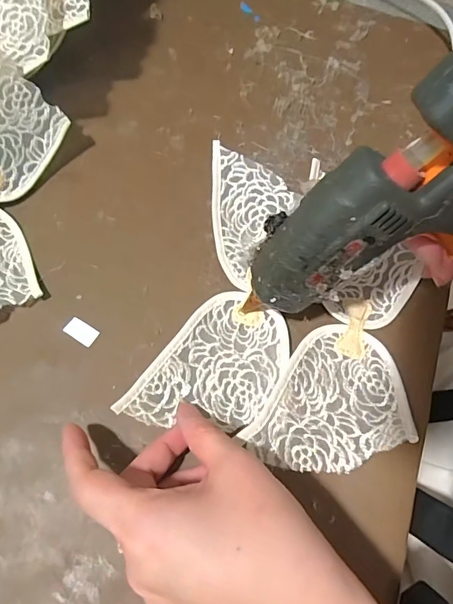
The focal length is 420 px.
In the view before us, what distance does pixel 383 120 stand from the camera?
0.385 metres

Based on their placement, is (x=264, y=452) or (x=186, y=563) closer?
(x=186, y=563)

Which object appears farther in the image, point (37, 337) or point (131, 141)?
point (131, 141)

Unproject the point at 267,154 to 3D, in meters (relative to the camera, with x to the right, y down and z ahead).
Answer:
(0.035, -0.126, 0.358)

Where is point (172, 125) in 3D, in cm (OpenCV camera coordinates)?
(-4.7, -15.4, 36.8)

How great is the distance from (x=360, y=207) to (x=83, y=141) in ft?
0.841

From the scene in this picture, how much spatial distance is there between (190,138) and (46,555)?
0.318 metres

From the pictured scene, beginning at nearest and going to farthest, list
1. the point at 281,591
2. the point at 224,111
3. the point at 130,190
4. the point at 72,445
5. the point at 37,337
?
the point at 281,591, the point at 72,445, the point at 37,337, the point at 130,190, the point at 224,111

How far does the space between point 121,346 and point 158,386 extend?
0.142 feet

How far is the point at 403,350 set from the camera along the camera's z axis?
0.962 ft

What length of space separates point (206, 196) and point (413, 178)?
17.2 centimetres

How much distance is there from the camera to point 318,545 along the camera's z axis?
0.175m

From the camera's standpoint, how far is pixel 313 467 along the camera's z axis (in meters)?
0.240

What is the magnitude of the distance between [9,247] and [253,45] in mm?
301

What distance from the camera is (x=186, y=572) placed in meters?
0.174

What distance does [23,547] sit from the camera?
234 millimetres

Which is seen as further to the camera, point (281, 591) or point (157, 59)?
point (157, 59)

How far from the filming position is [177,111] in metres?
0.375

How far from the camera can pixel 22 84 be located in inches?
12.06

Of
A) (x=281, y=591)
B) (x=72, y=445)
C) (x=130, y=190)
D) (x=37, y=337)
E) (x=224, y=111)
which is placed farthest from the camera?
(x=224, y=111)

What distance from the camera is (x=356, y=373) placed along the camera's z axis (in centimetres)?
28.4

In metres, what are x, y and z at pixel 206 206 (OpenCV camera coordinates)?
(-0.016, -0.076, 0.334)

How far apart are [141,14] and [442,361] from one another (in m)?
0.464
